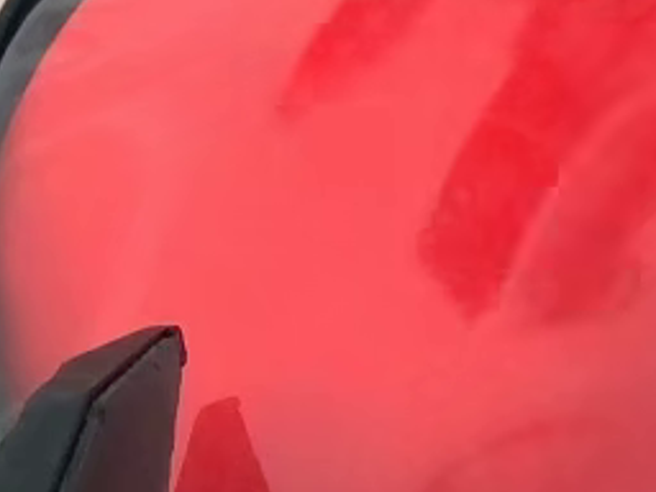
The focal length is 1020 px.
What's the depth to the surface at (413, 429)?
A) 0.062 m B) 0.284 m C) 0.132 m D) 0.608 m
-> C
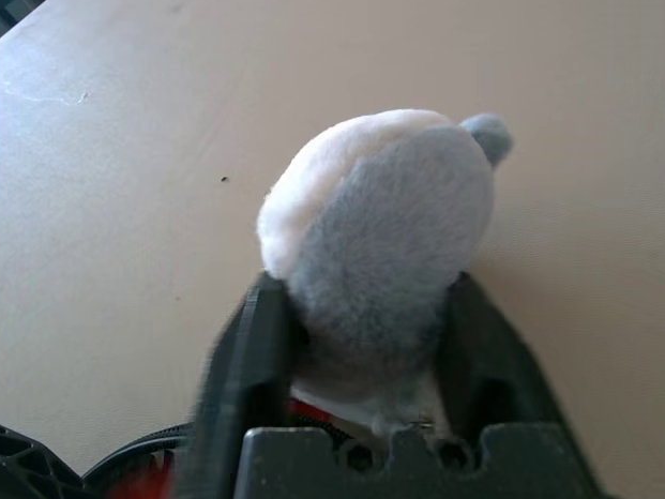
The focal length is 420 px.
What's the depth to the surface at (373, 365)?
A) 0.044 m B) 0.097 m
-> B
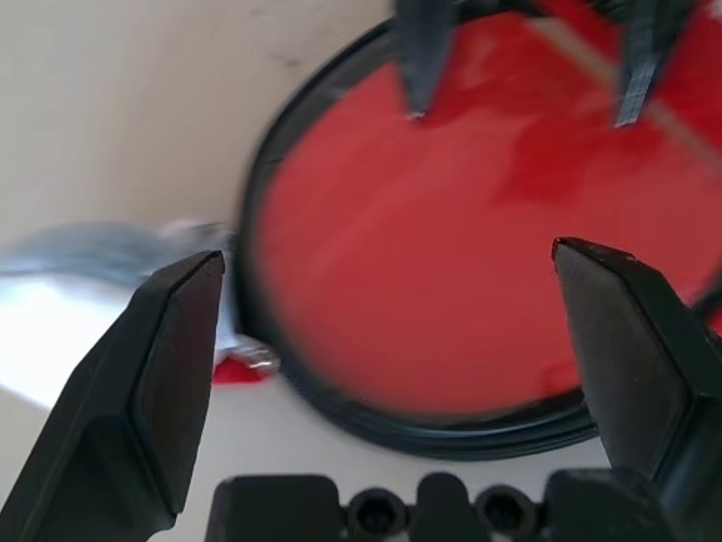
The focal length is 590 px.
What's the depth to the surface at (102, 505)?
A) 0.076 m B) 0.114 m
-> A
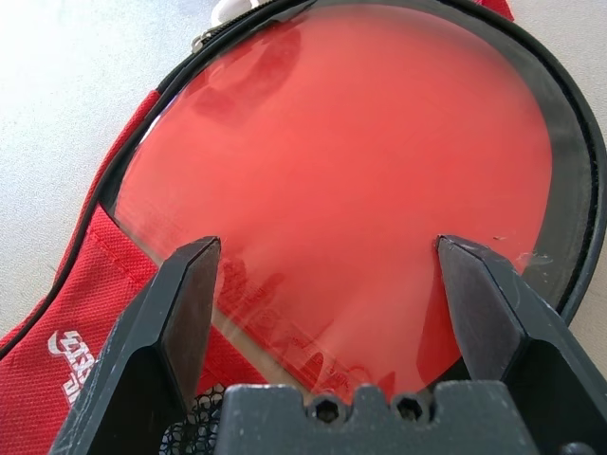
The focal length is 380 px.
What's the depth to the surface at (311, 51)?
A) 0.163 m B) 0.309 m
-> A
